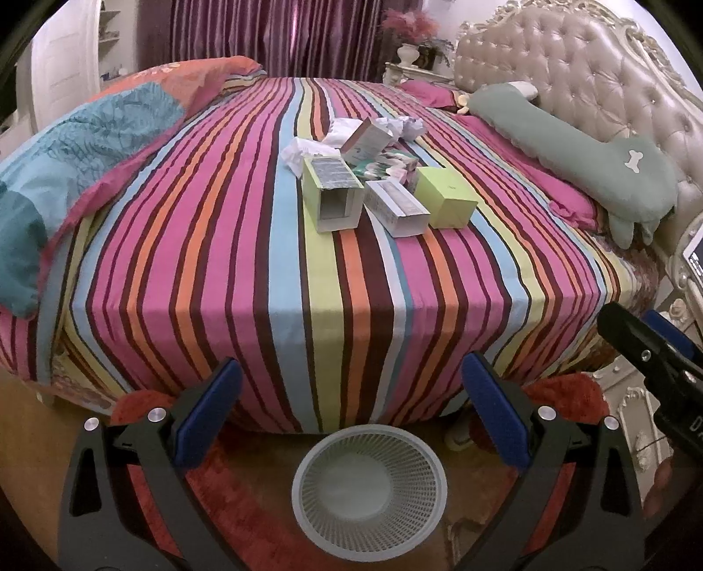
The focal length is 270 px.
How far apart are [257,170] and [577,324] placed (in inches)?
23.43

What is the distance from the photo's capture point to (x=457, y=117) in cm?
86.6

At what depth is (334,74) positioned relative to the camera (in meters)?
2.171

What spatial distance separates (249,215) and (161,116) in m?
0.495

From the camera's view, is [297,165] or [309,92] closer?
[297,165]

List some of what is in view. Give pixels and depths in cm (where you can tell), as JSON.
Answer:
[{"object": "lime cube box", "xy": [446, 198], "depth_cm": 29.3}, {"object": "green dog-shaped pillow", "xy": [571, 149]}, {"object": "open-ended green carton", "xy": [332, 193], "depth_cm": 26.2}, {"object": "striped sheet", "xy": [351, 272], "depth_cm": 27.0}, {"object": "tufted headboard", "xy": [593, 79]}, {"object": "white mesh wastebasket", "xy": [369, 488]}]

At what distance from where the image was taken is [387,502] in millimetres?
472

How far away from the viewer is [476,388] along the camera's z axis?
0.093m

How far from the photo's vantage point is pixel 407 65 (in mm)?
1596

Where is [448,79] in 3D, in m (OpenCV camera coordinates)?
(0.681, -1.451, 1.397)

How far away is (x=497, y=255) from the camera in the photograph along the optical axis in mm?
314

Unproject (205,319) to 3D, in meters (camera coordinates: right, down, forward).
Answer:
(-0.137, 0.031, 0.226)

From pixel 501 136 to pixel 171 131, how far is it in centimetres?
94.8

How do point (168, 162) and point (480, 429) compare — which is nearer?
point (168, 162)

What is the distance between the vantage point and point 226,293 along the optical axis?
0.238m

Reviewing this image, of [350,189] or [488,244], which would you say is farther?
[488,244]

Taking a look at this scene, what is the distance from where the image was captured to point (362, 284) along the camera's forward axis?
26.4 cm

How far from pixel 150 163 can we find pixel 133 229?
0.759ft
